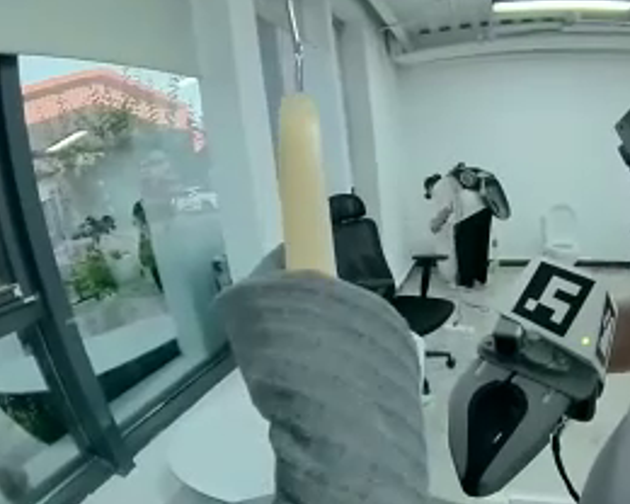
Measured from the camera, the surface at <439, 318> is 1.88 meters away.
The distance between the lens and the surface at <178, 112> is 1.46 meters.
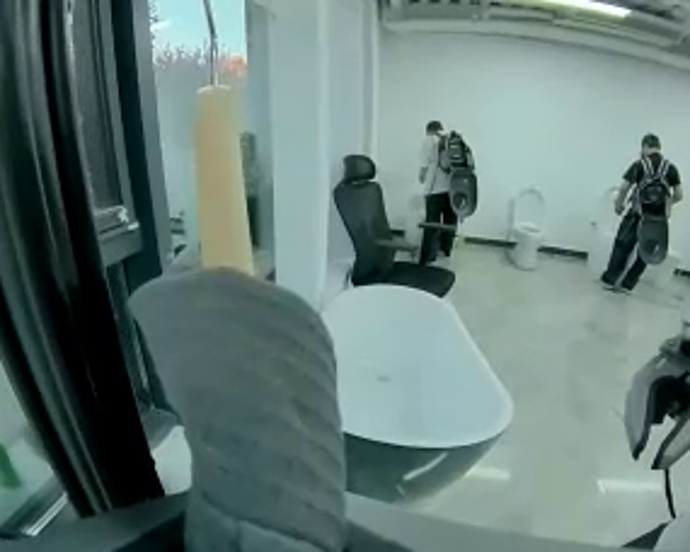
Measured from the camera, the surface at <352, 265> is 2.29 meters away.
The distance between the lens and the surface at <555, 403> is 1.91 meters.
